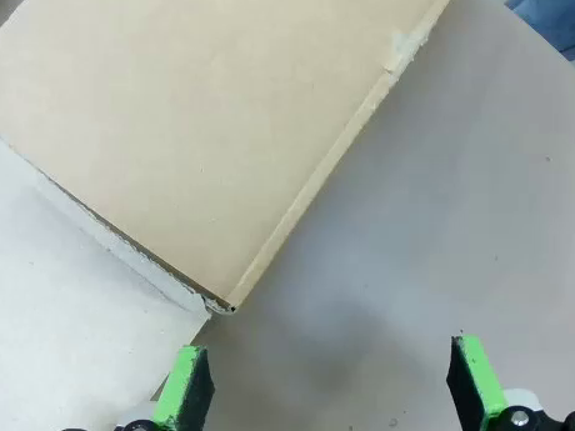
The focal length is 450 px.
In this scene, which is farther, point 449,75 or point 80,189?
point 449,75

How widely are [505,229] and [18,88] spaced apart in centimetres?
27.6

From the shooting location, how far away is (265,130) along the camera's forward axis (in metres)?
0.149

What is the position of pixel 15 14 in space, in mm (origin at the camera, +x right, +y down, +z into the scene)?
(-91, -67, 121)

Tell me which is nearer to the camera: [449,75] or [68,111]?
[68,111]

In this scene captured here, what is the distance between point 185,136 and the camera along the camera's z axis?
141 millimetres

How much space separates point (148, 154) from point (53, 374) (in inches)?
3.20

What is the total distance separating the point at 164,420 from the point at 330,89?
12.0 cm

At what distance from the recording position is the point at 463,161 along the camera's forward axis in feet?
0.909

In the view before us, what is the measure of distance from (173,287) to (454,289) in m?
0.180

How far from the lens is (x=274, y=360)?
24.8 centimetres

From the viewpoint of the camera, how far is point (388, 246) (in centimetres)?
26.4

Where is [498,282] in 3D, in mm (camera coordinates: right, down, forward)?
(134, 43, 266)

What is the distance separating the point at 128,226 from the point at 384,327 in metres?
0.172

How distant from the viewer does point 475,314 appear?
10.28 inches

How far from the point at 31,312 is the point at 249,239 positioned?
0.082m

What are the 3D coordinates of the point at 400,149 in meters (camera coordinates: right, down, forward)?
(0.070, -0.041, 0.275)

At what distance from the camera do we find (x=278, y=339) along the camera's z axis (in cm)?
25.0

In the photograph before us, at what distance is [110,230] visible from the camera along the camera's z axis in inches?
5.90

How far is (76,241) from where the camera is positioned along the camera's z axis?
0.497ft
